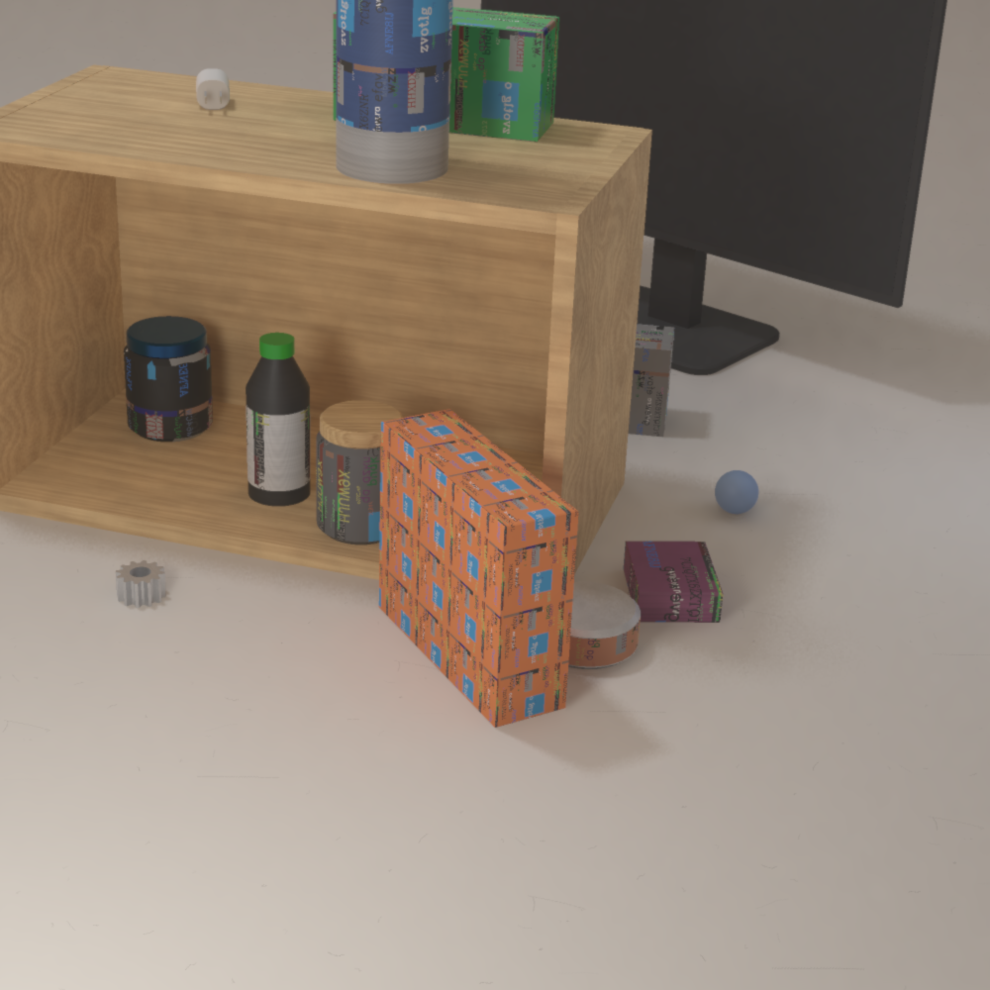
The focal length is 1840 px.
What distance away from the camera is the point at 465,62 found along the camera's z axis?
59.38 inches

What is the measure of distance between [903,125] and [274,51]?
1.65 metres

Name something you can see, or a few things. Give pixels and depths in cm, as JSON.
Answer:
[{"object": "monitor", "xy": [758, 142], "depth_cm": 190.5}, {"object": "ball", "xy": [737, 492], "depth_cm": 164.8}]

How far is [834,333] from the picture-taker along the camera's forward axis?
6.853ft

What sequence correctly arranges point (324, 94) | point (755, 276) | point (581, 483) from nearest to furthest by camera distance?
point (581, 483) < point (324, 94) < point (755, 276)

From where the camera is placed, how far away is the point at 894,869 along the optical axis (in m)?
1.22

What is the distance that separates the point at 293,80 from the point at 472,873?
2069mm

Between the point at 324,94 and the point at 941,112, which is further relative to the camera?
the point at 941,112

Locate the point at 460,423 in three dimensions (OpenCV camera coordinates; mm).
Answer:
(-26, -56, 1424)

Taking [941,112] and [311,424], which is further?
[941,112]

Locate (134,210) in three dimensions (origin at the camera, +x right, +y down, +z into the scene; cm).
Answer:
(-34.3, -27.1, 174.7)

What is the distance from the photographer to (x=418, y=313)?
1.71 meters

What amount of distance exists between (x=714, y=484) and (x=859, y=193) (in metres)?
0.36

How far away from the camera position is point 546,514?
129.1 cm

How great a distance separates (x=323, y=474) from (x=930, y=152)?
5.116 ft

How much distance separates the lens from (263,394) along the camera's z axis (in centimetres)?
157.0

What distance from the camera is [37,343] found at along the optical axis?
1.65 meters

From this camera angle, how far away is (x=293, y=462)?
5.250ft
